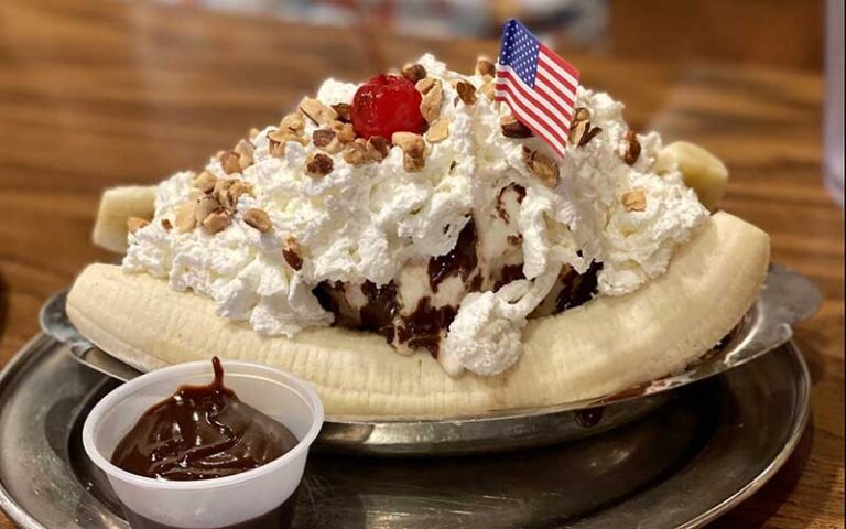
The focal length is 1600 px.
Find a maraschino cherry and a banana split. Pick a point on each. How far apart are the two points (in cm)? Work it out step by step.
Maraschino cherry: pixel (387, 107), depth ≈ 43.9 cm
Banana split: pixel (419, 218), depth ≈ 42.9 cm
Gap across the image ≈ 3.2 cm
Depth gap = 43.9 − 42.9 = 1.0 cm
Distance = √(gap across the image² + depth gap²) = √(3.2² + 1.0²) = 3.4 cm
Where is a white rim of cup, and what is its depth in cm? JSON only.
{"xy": [197, 483], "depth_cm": 38.9}
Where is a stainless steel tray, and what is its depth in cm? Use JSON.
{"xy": [520, 424], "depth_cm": 43.9}
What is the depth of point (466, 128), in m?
0.44
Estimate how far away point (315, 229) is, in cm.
43.4
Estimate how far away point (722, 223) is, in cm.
46.3
